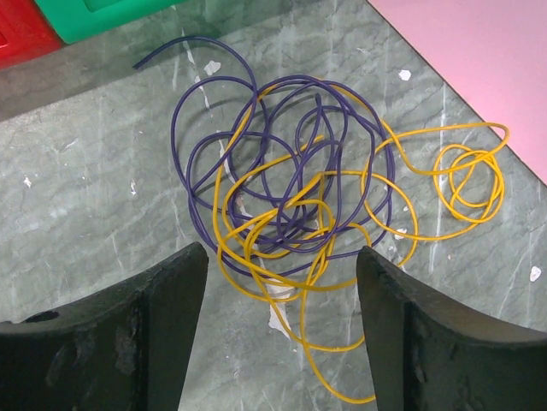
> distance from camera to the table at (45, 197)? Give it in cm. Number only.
18.3
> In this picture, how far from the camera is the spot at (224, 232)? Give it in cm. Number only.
19.8
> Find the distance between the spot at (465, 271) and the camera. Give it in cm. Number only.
22.7
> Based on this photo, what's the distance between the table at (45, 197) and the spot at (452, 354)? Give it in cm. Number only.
18.9
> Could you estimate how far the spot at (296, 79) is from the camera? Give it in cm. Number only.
20.3
